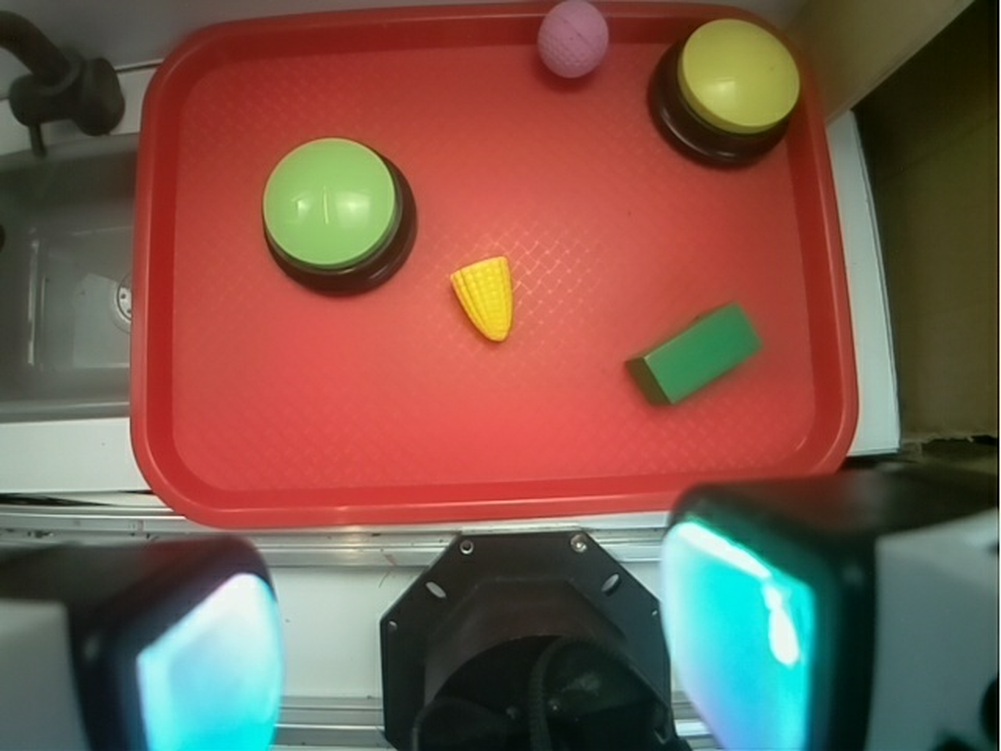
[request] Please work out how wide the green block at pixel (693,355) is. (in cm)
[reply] 3.2 cm
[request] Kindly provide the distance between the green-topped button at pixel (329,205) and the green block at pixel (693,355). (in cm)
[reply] 20.3 cm
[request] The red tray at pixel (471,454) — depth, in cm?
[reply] 28.7 cm
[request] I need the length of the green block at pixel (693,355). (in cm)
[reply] 6.7 cm
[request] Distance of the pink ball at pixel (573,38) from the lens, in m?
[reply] 0.277 m
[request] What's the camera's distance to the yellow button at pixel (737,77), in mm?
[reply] 273 mm
